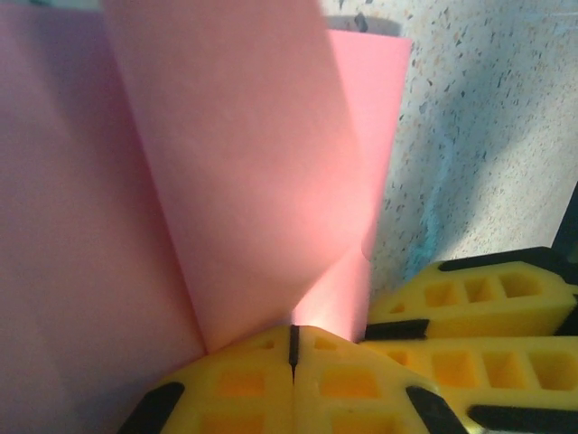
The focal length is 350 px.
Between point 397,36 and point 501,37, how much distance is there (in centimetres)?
7.1

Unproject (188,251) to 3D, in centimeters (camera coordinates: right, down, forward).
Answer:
(-1.7, 0.6, 6.0)

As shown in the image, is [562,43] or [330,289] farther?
[562,43]

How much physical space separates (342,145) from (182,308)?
0.047 meters

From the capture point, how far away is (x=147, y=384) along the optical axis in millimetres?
66

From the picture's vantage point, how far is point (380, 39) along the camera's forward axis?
7.8 cm

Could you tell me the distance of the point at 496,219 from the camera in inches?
8.44

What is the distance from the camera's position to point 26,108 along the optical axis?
40 millimetres

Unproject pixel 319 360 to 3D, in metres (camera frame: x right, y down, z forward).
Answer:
(0.006, 0.029, 0.071)

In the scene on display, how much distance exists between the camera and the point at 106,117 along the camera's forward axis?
1.80 inches

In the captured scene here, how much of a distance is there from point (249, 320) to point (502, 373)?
0.229ft

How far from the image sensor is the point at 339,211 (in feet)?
0.280

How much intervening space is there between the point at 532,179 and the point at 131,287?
0.284 metres

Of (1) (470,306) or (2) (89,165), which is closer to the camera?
(2) (89,165)

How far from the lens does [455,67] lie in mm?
110

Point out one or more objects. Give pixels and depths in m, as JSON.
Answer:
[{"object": "speckled beige tabletop", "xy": [488, 136], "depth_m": 0.153}, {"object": "thin pink-red paper sheet", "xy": [226, 181], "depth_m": 0.060}]

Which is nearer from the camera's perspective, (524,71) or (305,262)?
(305,262)

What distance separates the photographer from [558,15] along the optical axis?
165mm
